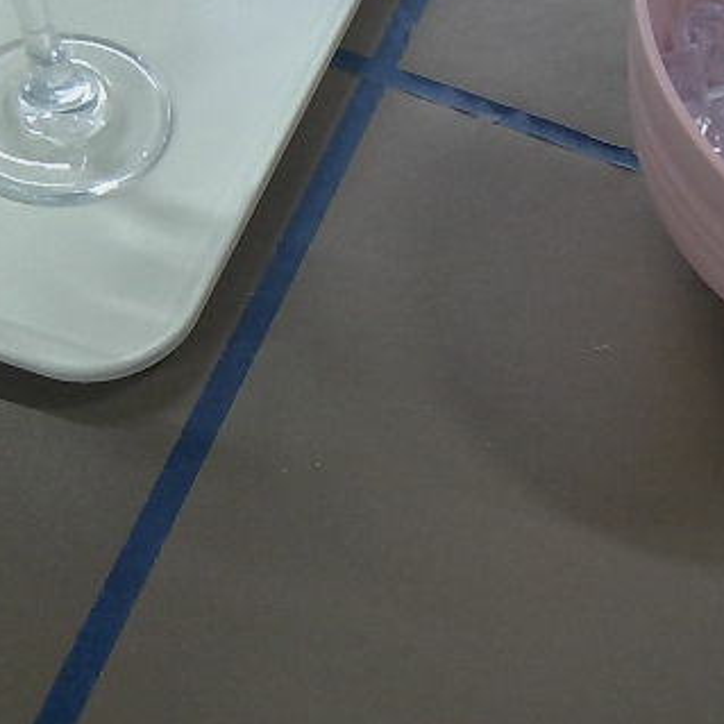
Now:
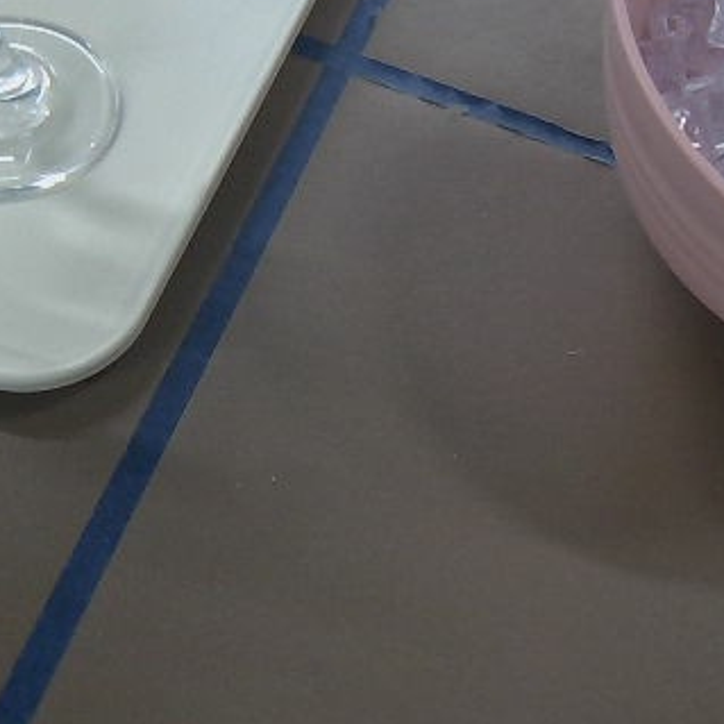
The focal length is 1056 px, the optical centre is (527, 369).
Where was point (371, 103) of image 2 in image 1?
[406, 113]
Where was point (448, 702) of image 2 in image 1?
[483, 675]
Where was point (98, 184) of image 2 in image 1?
[151, 190]
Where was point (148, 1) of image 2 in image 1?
[196, 17]
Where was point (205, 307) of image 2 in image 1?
[252, 305]
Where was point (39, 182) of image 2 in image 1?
[94, 188]
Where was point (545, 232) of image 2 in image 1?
[573, 235]
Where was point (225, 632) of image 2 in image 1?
[274, 608]
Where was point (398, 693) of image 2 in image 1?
[436, 666]
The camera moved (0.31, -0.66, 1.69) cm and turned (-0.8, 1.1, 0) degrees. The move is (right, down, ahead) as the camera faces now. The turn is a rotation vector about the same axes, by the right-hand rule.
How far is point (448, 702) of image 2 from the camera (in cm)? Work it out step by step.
Match in image 1: (483, 675)
Lens distortion: small
Without the rotation = (483, 675) rotated by (0.8, -1.1, 0) degrees = (463, 659)
Parallax in y = 659 - 702 = -43 px
Pixels from centre = 659 - 369 = 290 px
Depth = (focal length · move down - pixels from centre · move ahead) / parallax = (1056 · (-0.66) - 290 · 1.69) / (-43) = (-696.96 - 490.1) / (-43) = -1187.06 / (-43) = 27.6 cm
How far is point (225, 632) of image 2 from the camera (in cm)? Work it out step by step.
Match in image 1: (274, 608)
Lens distortion: small
Without the rotation = (274, 608) rotated by (0.8, -1.1, 0) degrees = (253, 594)
Parallax in y = 594 - 632 = -38 px
Pixels from centre = 594 - 369 = 225 px
Depth = (focal length · move down - pixels from centre · move ahead) / parallax = (1056 · (-0.66) - 225 · 1.69) / (-38) = (-696.96 - 380.25) / (-38) = -1077.21 / (-38) = 28.3 cm
